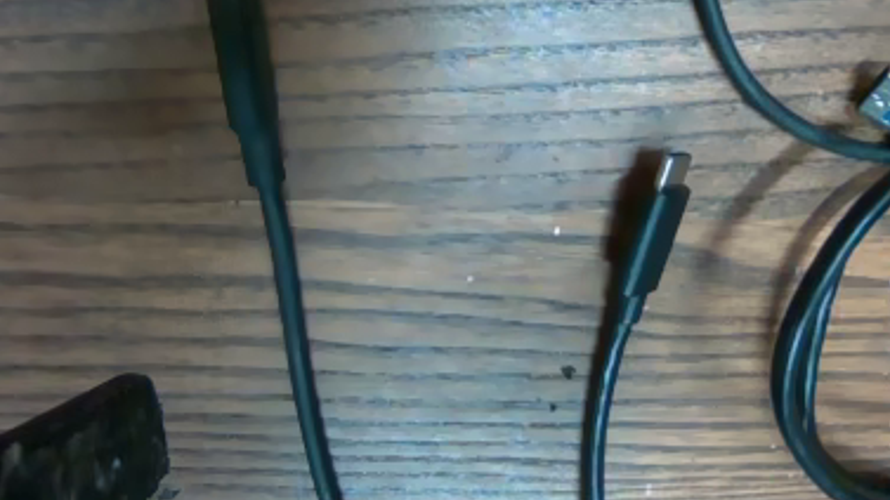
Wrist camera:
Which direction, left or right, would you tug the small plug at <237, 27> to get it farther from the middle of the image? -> left
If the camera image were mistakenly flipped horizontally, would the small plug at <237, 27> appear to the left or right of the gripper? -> right
